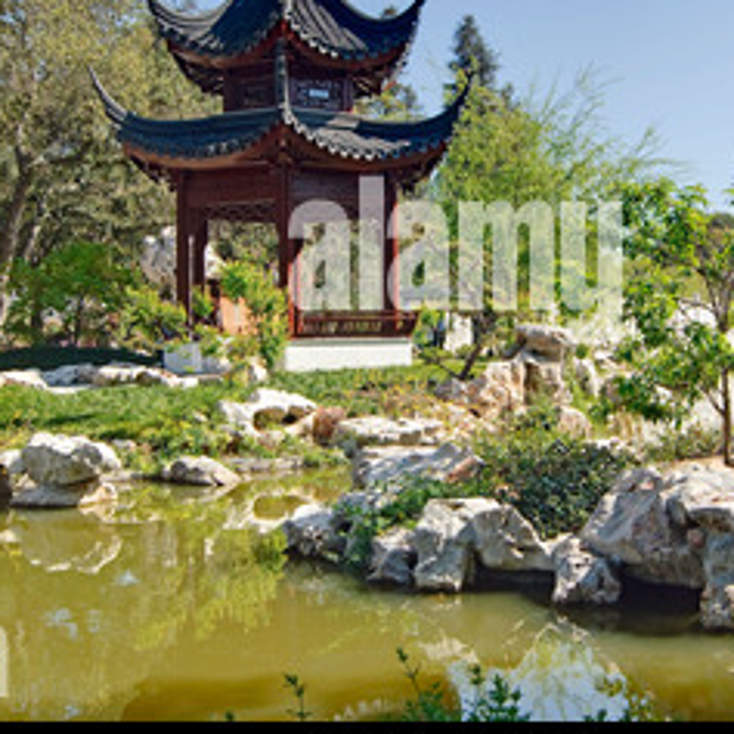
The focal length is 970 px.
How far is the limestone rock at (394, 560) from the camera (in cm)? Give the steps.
Opposite edges: (395, 528), (396, 586)
True size ≈ 34.0 cm
Size in the image = √((396 - 395)² + (586 - 528)²) = 58 px
Depth = focal length × true size / size in the image = 970 × 34.0 / 58 = 568.6 cm
